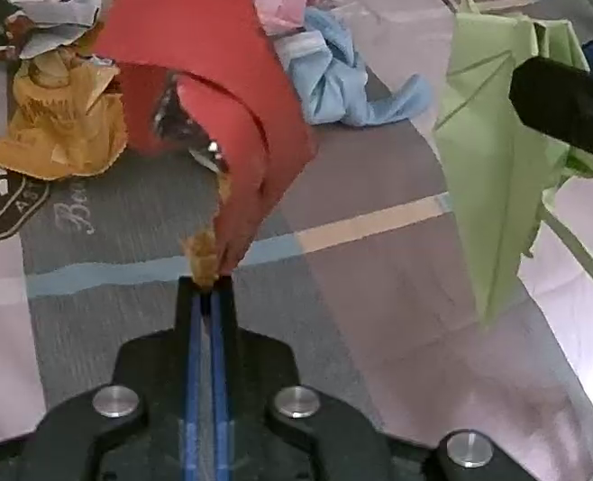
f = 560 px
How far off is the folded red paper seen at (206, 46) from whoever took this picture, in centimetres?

Measured from the camera, the folded red paper seen at (206, 46) is 9.8 cm away.

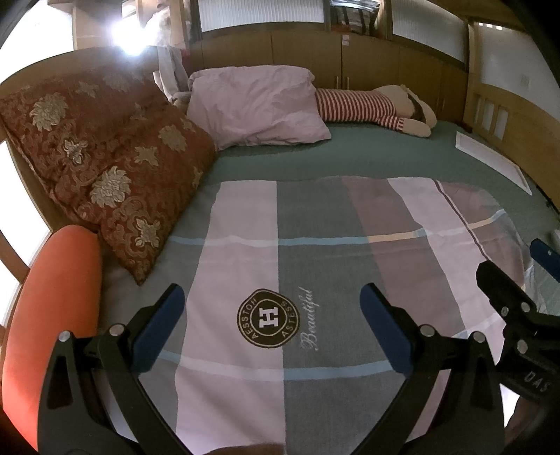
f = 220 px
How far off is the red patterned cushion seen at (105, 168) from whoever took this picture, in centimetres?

Measured from the camera, the red patterned cushion seen at (105, 168) is 26.9 cm away.

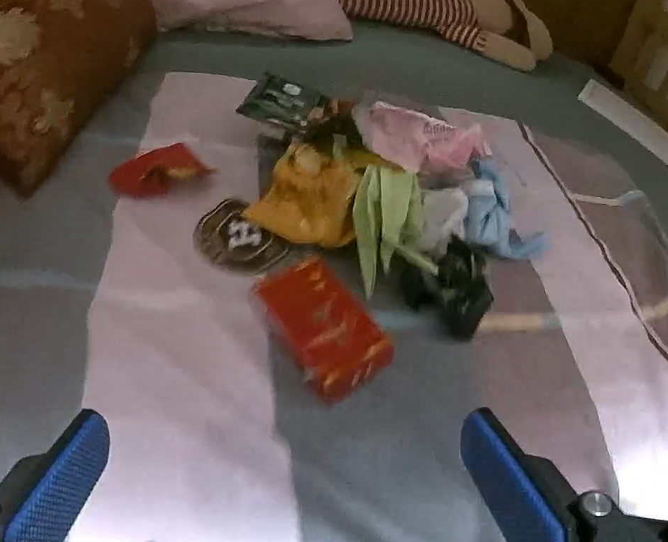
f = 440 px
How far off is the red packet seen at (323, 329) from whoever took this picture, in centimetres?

Measured from the camera, the red packet seen at (323, 329) is 27.8 cm away.

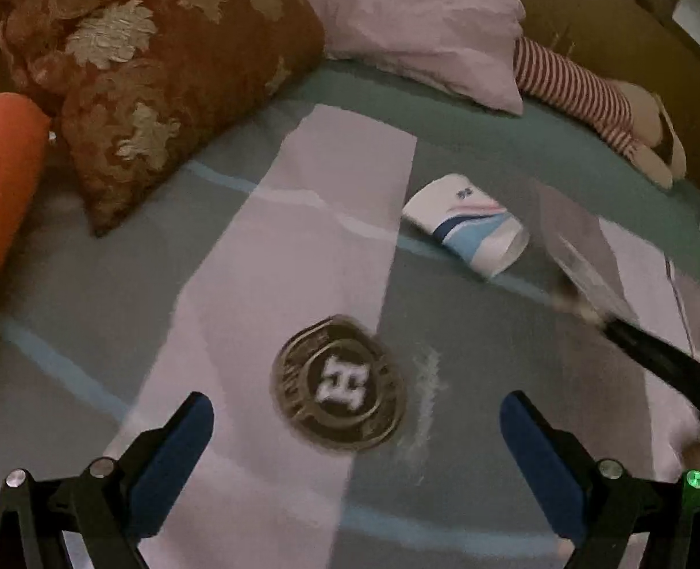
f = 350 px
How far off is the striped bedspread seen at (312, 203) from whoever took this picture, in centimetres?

Measured from the camera, the striped bedspread seen at (312, 203) is 28.3 cm away.

